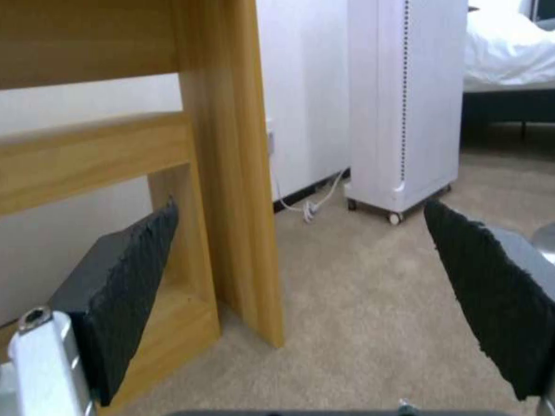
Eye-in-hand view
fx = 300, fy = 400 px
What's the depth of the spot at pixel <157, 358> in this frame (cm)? 74.3 centimeters, roughly.
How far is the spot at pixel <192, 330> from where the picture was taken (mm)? It's 793 millimeters away.
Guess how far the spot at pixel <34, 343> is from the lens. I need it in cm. It's about 6.6 centimeters away.
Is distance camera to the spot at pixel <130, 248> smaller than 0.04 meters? Nope
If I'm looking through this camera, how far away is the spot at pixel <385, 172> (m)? Approximately 1.259 meters.
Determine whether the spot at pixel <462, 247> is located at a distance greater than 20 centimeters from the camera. Nope
